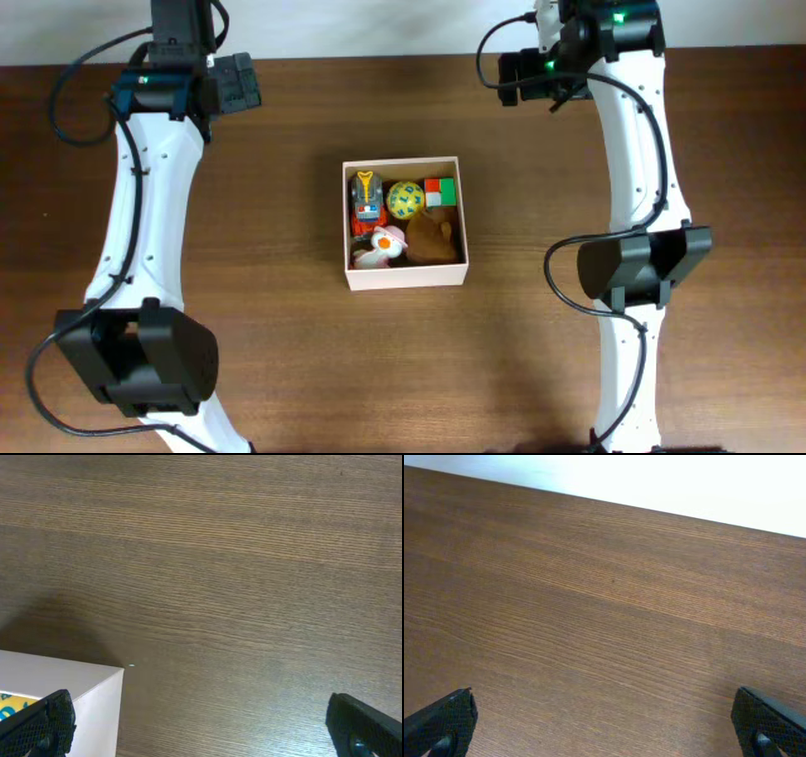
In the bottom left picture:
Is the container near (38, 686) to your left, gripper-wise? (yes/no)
Yes.
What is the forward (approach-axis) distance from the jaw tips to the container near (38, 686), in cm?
10.4 centimeters.
